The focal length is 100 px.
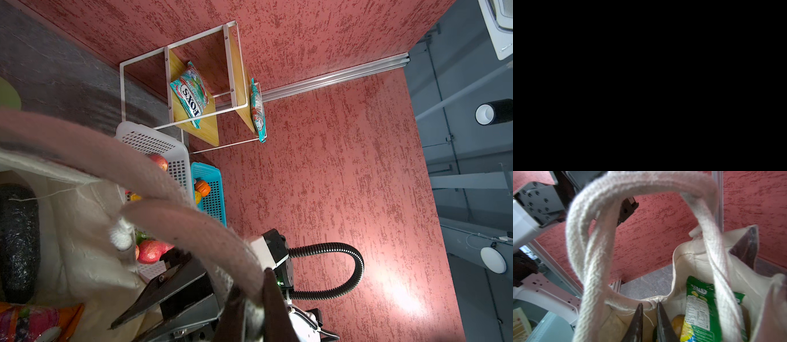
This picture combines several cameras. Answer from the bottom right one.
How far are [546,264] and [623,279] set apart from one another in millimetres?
443

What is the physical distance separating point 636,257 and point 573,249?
0.574m

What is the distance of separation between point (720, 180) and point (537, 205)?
69.8 cm

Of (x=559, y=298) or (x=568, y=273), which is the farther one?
(x=568, y=273)

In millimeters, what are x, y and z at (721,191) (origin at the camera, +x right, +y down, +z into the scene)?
(386, -310, 508)

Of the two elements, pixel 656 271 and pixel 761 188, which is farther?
pixel 656 271

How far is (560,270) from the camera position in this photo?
58.9 cm

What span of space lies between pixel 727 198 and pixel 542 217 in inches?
28.26

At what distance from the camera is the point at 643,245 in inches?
23.84

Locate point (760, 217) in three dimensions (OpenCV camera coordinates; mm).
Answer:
(460, -139, 394)

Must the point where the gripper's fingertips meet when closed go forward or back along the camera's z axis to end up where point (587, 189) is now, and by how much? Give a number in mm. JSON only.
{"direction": "back", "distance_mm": 44}

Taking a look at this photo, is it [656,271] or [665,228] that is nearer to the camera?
[665,228]

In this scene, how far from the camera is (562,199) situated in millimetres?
169

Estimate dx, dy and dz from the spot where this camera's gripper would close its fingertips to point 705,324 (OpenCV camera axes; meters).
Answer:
(0.107, 0.071, 0.082)

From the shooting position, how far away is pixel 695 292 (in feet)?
0.758

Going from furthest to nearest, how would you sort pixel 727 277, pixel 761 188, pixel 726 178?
pixel 726 178 → pixel 761 188 → pixel 727 277

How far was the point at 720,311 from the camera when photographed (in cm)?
8.6

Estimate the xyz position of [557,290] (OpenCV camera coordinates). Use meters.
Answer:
(-0.287, 0.108, 0.302)

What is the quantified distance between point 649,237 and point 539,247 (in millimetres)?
609

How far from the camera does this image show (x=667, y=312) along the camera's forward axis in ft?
0.848

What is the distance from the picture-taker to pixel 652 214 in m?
0.538

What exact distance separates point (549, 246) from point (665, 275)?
674mm

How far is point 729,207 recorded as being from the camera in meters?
0.506

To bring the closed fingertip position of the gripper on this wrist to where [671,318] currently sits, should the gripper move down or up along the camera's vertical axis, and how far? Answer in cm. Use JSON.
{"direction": "down", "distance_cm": 11.4}

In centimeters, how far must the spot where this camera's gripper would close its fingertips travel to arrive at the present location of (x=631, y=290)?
50.6

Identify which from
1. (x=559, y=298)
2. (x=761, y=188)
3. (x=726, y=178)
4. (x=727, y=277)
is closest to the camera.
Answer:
(x=727, y=277)

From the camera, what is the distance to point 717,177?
486 millimetres
